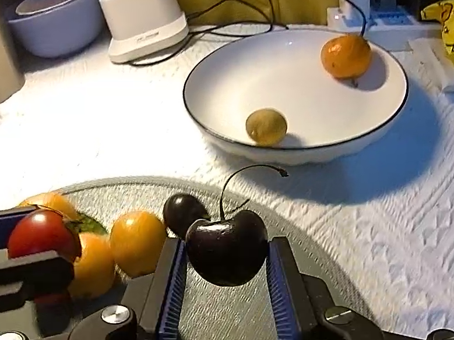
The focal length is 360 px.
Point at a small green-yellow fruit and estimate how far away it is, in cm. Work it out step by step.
Position in the image: (264, 126)
Opposite edges: (251, 113), (281, 140)
Span in the image = √((281 − 251)² + (140 − 113)²) = 40 px
Actual span ≈ 2.7 cm
Depth = focal length × actual span / span in the image = 360 × 2.7 / 40 = 24.3 cm
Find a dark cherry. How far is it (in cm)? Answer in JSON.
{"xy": [228, 247], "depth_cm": 11.4}
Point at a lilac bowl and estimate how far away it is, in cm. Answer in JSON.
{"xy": [59, 17], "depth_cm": 38.5}
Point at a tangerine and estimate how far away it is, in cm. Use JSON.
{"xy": [344, 56], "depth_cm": 27.3}
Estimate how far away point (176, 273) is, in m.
0.10
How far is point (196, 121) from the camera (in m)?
0.24
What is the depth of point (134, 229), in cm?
17.9
